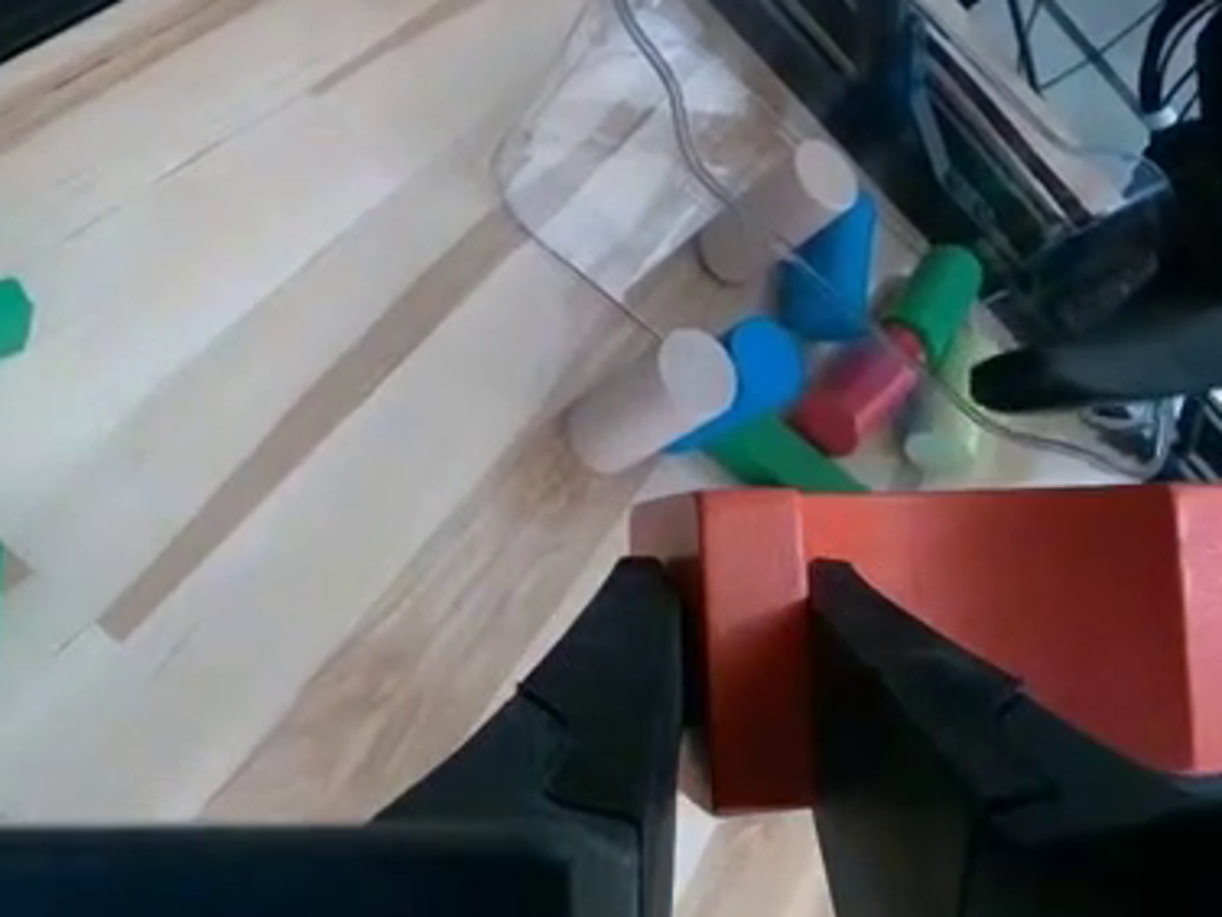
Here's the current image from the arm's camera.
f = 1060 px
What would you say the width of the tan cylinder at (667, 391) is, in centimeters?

It measures about 2.7cm.

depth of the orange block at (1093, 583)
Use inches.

That's 4.3in.

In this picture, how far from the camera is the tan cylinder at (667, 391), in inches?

It's about 12.7in away.

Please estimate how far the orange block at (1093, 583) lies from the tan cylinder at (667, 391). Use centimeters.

About 21.8cm apart.

